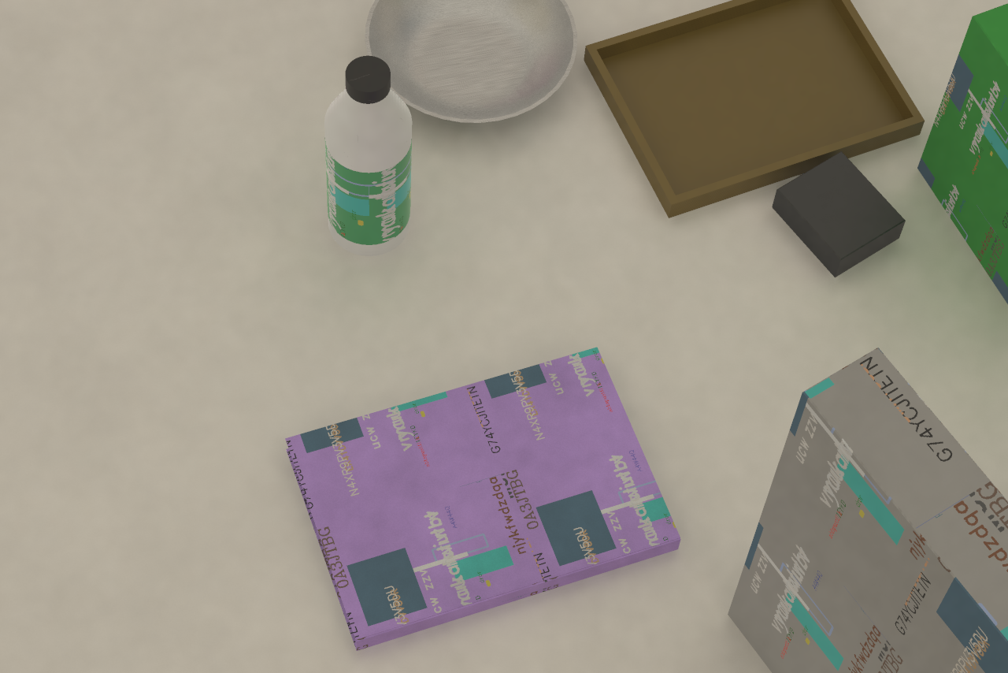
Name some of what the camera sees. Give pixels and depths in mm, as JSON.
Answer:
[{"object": "bowl", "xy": [473, 53], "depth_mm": 1715}, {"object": "tray", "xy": [749, 95], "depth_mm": 1709}]

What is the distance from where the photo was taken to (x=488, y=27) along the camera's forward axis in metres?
1.729

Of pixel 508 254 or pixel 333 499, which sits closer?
pixel 333 499

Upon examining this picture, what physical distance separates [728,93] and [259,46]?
1.179ft

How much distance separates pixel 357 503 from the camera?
1506 mm

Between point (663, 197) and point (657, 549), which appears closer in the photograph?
point (657, 549)

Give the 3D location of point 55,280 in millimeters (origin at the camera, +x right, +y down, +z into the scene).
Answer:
(-320, -40, 1602)

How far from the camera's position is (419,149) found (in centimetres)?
167.3

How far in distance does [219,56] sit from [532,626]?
1.701ft

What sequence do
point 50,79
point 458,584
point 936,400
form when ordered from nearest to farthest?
point 458,584
point 936,400
point 50,79

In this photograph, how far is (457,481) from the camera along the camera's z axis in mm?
1517

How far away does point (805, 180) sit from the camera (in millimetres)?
1645

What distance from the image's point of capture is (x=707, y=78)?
1.716m

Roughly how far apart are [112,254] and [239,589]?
280 mm

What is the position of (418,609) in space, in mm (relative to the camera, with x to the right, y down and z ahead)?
(-56, 178, 1469)

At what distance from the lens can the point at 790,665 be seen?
1.441m

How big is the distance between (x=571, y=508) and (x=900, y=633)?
0.999 feet

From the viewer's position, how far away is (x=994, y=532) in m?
1.192
